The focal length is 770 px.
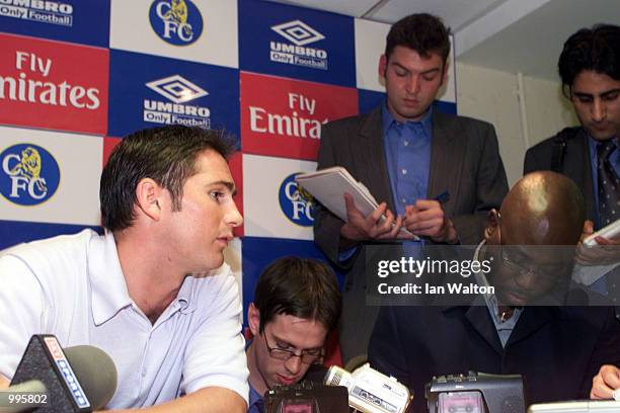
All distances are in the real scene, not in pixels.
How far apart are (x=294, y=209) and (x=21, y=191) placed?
118cm

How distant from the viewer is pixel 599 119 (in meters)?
2.96

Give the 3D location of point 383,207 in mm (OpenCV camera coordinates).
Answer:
(268, 2, 2818)

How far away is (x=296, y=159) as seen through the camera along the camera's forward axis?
3.60 m

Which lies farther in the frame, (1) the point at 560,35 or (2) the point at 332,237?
(1) the point at 560,35

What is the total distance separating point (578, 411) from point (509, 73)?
141 inches

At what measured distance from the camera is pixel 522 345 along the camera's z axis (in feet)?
7.05

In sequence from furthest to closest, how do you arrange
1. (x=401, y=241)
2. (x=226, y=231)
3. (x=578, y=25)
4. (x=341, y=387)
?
1. (x=578, y=25)
2. (x=401, y=241)
3. (x=226, y=231)
4. (x=341, y=387)

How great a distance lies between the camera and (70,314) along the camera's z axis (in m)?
1.69

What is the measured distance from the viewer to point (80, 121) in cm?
319

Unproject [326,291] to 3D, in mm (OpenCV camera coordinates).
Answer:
(57, 290, 2645)

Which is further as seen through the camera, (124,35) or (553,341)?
(124,35)

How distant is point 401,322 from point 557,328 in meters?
0.44

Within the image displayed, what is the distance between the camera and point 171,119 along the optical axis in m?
3.38

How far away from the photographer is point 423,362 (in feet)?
7.23

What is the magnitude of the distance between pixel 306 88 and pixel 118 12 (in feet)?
3.08

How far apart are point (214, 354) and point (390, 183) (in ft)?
5.30

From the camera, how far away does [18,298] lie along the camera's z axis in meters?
1.56

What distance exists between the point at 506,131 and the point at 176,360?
9.69 ft

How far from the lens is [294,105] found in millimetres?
3670

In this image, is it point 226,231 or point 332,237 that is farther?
point 332,237

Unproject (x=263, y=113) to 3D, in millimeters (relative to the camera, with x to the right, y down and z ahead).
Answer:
(-214, -430, 3578)

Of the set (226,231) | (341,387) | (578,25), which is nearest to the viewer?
(341,387)
